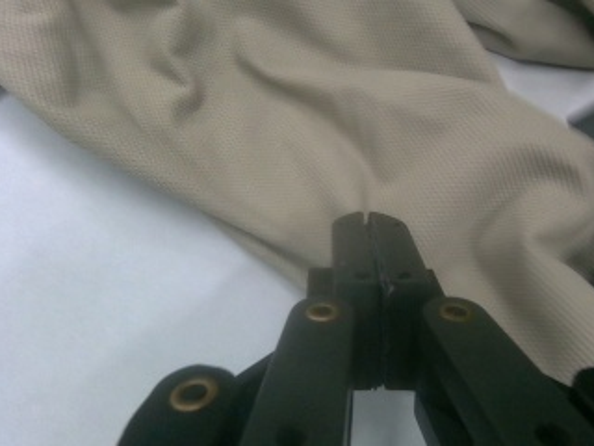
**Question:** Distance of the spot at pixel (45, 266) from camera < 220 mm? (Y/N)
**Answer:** Y

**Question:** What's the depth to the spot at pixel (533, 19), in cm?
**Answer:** About 15.2 cm.

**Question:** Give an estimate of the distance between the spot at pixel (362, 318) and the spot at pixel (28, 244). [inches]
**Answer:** roughly 3.8 in

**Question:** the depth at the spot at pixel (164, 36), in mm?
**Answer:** About 122 mm.

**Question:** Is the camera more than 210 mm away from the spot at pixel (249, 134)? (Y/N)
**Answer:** N

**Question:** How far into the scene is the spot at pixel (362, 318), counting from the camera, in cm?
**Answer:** Approximately 7.4 cm.

